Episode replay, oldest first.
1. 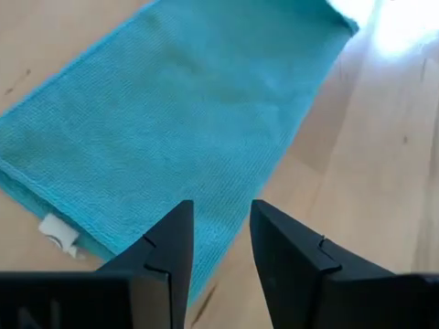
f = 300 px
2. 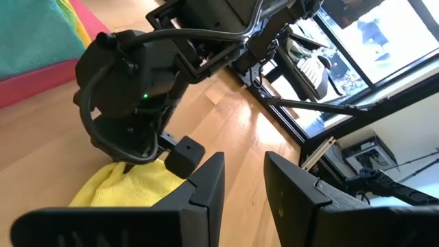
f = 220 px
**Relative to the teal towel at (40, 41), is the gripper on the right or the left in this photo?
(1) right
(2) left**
(1)

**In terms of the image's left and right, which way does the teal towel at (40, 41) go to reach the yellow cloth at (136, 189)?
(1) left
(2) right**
(2)

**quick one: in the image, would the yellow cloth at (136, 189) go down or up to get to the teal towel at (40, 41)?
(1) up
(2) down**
(1)

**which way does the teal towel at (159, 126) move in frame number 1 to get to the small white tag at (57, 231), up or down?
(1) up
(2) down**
(2)

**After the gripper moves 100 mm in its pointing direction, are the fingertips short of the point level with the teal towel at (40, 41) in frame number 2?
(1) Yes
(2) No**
(1)

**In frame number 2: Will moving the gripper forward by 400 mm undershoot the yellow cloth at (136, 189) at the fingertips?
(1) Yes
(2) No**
(2)

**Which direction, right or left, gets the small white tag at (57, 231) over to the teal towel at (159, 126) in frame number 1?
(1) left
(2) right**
(2)

